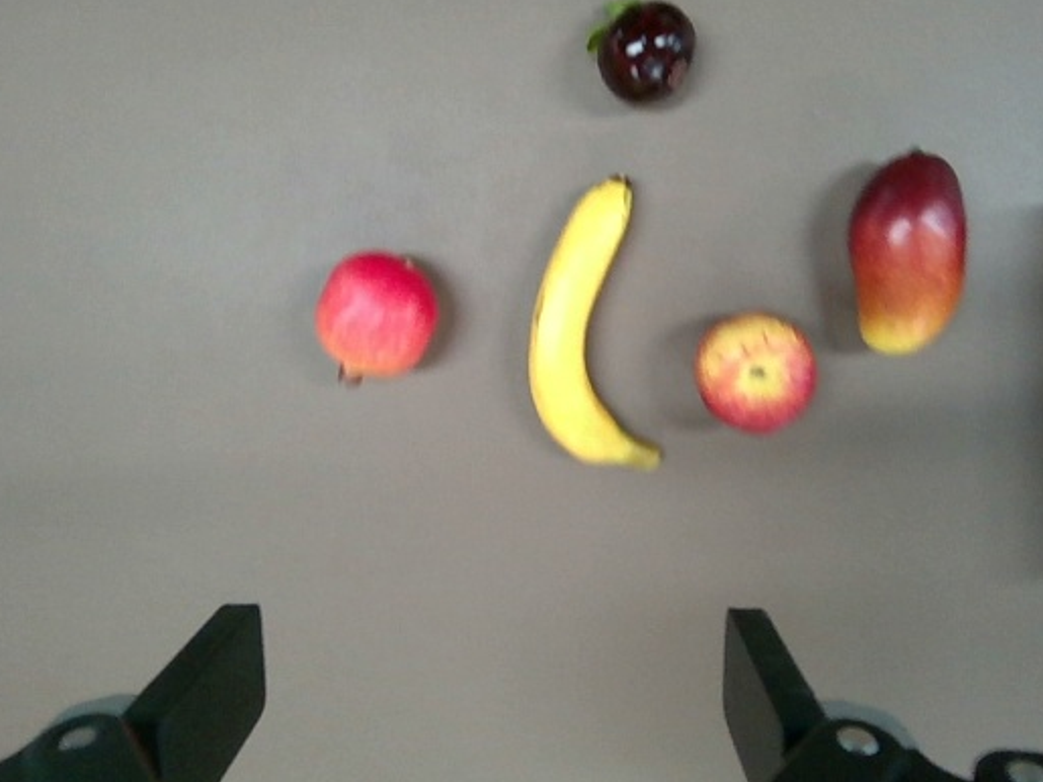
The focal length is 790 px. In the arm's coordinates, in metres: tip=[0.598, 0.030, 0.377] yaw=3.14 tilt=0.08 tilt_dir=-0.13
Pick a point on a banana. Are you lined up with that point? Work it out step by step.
Banana: at (580, 424)
Spot straight below the gripper: (570, 408)
Offset right in the image ~ 0.006 m
Offset up in the image ~ -0.012 m
Image right, in the arm's axes = (cos(yaw), sin(yaw)) = (cos(3.14), sin(3.14)) = (-1.000, 0.002)
Image up, in the arm's axes = (-sin(yaw), cos(yaw)) = (-0.002, -1.000)
Move = offset right * image right + offset up * image up = 0.006 * (-1.000, 0.002) + (-0.012) * (-0.002, -1.000) = (-0.006, 0.012) m
New position = tip + move = (0.598, 0.030) + (-0.006, 0.012) = (0.592, 0.042) m
Distance to move = sqrt((-0.006)**2 + 0.012**2) = 0.013 m
Lined up (within 0.02 m)? 0.013 < 0.02, so yes
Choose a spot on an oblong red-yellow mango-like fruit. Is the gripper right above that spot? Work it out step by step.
Oblong red-yellow mango-like fruit: at (908, 231)
Spot straight below the gripper: (570, 408)
Offset right in the image ~ 0.200 m
Offset up in the image ~ 0.105 m
Image right, in the arm's axes = (cos(yaw), sin(yaw)) = (cos(3.14), sin(3.14)) = (-1.000, 0.002)
Image up, in the arm's axes = (-sin(yaw), cos(yaw)) = (-0.002, -1.000)
Move = offset right * image right + offset up * image up = 0.200 * (-1.000, 0.002) + 0.105 * (-0.002, -1.000) = (-0.200, -0.105) m
New position = tip + move = (0.598, 0.030) + (-0.200, -0.105) = (0.398, -0.075) m
Distance to move = sqrt((-0.200)**2 + (-0.105)**2) = 0.226 m
Lined up (within 0.02 m)? 0.226 >= 0.02, so no
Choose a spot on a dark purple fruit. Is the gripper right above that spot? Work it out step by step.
Dark purple fruit: at (643, 49)
Spot straight below the gripper: (570, 408)
Offset right in the image ~ 0.048 m
Offset up in the image ~ 0.217 m
Image right, in the arm's axes = (cos(yaw), sin(yaw)) = (cos(3.14), sin(3.14)) = (-1.000, 0.002)
Image up, in the arm's axes = (-sin(yaw), cos(yaw)) = (-0.002, -1.000)
Move = offset right * image right + offset up * image up = 0.048 * (-1.000, 0.002) + 0.217 * (-0.002, -1.000) = (-0.048, -0.217) m
New position = tip + move = (0.598, 0.030) + (-0.048, -0.217) = (0.550, -0.187) m
Distance to move = sqrt((-0.048)**2 + (-0.217)**2) = 0.222 m
Lined up (within 0.02 m)? 0.222 >= 0.02, so no
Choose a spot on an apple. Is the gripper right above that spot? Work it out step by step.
Apple: at (754, 359)
Spot straight below the gripper: (570, 408)
Offset right in the image ~ 0.110 m
Offset up in the image ~ 0.032 m
Image right, in the arm's axes = (cos(yaw), sin(yaw)) = (cos(3.14), sin(3.14)) = (-1.000, 0.002)
Image up, in the arm's axes = (-sin(yaw), cos(yaw)) = (-0.002, -1.000)
Move = offset right * image right + offset up * image up = 0.110 * (-1.000, 0.002) + 0.032 * (-0.002, -1.000) = (-0.110, -0.032) m
New position = tip + move = (0.598, 0.030) + (-0.110, -0.032) = (0.488, -0.002) m
Distance to move = sqrt((-0.110)**2 + (-0.032)**2) = 0.115 m
Lined up (within 0.02 m)? 0.115 >= 0.02, so no
